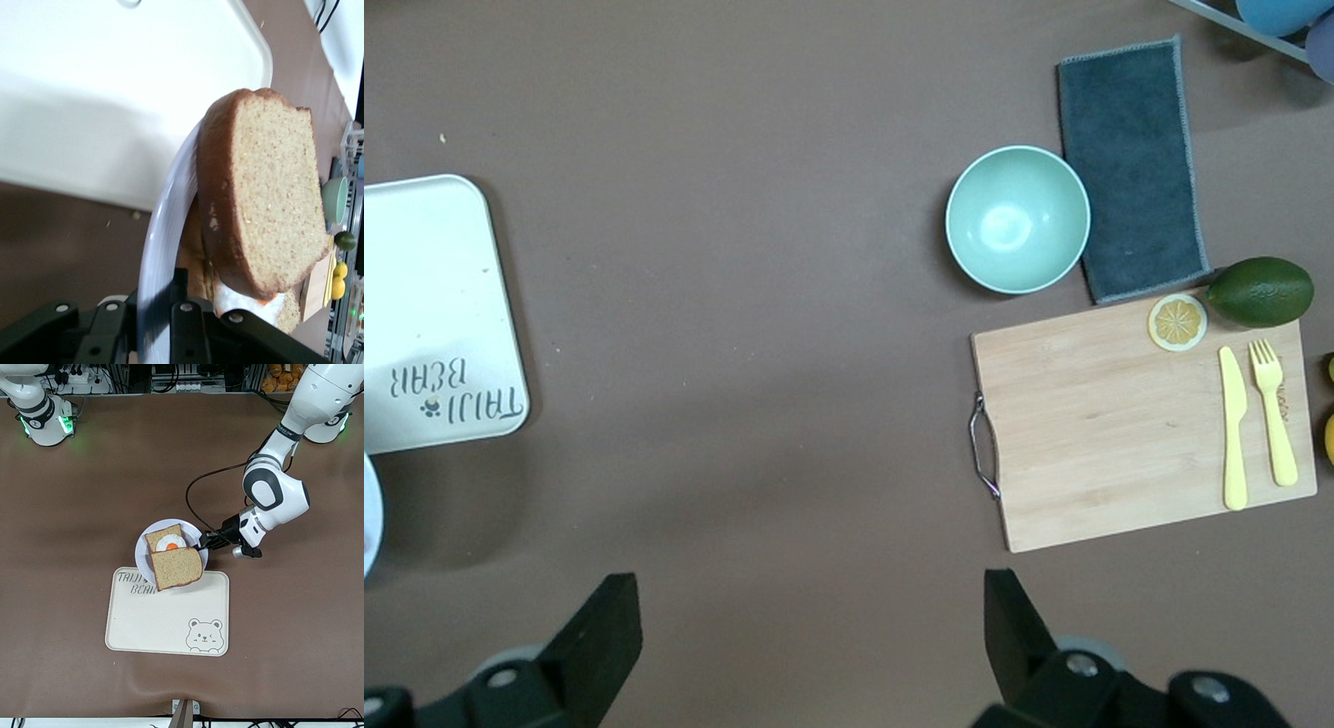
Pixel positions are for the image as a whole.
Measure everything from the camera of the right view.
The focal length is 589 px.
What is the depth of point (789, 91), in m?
0.574
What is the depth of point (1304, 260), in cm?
59.1
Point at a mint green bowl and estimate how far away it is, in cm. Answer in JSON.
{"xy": [1016, 220], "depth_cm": 57.8}
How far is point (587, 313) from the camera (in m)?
0.599
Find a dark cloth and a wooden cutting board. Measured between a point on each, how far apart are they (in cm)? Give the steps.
Dark cloth: at (1135, 169), depth ≈ 57.8 cm
Wooden cutting board: at (1137, 426), depth ≈ 60.0 cm
Offset across the image ≈ 25.8 cm
Depth offset = 60.0 − 57.8 = 2.2 cm
Straight-line distance = √(offset across the image² + depth offset²) = √(25.8² + 2.2²) = 25.9 cm
